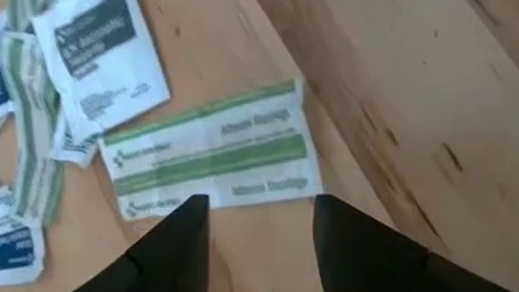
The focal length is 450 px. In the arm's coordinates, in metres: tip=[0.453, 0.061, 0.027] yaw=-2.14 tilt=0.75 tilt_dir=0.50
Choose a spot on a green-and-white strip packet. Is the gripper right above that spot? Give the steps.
Green-and-white strip packet: pixel (230, 152)
Spot straight below the gripper: (324, 196)
Offset right in the picture: about -0.034 m
Offset up in the picture: about 0.012 m
Picture right, in the arm's axes = (cos(yaw), sin(yaw)) = (cos(-2.14), sin(-2.14)) = (-0.539, -0.842)
Picture up, in the arm's axes = (-sin(yaw), cos(yaw)) = (0.842, -0.539)
Move = offset right * picture right + offset up * picture up = -0.034 * (-0.539, -0.842) + 0.012 * (0.842, -0.539) = (0.028, 0.022) m
Goal = tip + move = (0.453, 0.061) + (0.028, 0.022) = (0.481, 0.083) m
Length of the move = sqrt(0.028^2 + 0.022^2) = 0.036 m
Lined up (within 0.02 m)? 0.036 >= 0.02, so no
